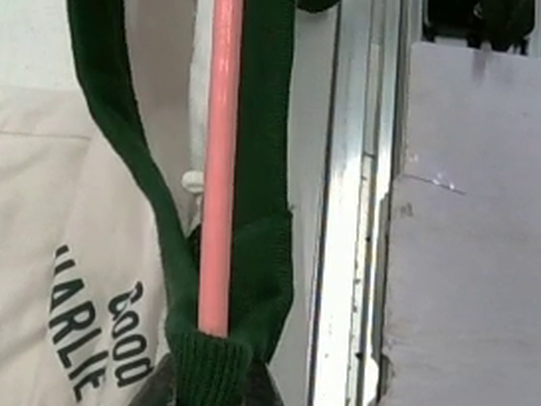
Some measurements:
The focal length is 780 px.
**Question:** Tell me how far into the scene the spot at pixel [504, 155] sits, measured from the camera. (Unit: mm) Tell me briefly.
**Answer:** 497 mm.

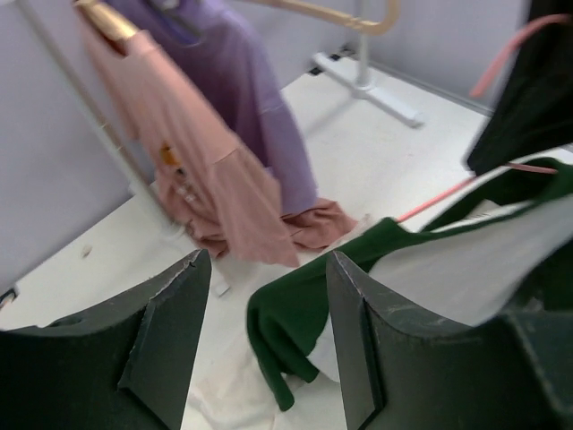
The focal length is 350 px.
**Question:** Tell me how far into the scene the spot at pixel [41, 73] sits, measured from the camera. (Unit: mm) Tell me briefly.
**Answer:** 573 mm.

